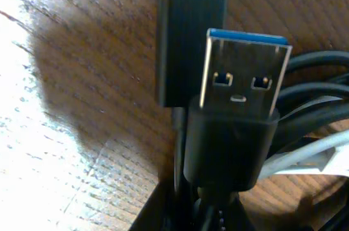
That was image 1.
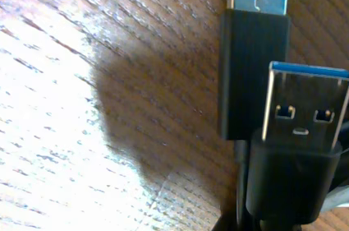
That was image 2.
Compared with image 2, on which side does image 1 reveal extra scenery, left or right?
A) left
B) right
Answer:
B) right
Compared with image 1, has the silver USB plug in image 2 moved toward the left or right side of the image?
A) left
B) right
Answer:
B) right
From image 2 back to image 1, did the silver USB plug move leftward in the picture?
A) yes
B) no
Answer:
A) yes
